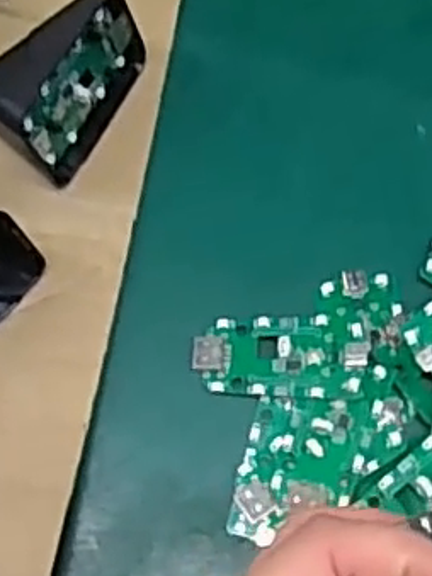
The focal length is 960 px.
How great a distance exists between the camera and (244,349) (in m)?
0.360

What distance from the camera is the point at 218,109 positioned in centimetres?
40.4

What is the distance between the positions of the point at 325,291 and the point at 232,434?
0.219 feet

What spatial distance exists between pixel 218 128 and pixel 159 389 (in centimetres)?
11.3

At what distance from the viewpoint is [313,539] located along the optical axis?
218mm

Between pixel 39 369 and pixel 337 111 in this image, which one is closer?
pixel 39 369

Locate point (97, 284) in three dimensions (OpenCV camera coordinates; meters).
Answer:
(-0.045, -0.001, 0.373)

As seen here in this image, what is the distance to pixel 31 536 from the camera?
0.330 metres

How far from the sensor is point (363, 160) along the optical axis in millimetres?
393

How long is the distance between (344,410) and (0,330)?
5.27 inches

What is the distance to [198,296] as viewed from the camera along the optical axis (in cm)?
37.1

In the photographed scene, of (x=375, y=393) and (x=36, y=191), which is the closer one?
(x=375, y=393)

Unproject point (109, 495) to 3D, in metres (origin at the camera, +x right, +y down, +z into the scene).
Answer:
(-0.040, 0.077, 0.353)

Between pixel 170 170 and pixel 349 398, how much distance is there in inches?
4.66

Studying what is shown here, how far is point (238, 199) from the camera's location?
1.275 feet

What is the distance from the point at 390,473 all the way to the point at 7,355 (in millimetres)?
149

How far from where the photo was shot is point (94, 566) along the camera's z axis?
34.3cm

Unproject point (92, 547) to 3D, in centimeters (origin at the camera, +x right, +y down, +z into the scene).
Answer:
(-4.6, 9.6, 34.5)

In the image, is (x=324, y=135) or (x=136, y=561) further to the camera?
(x=324, y=135)

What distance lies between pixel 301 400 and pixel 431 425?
0.158ft

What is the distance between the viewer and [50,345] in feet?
1.190
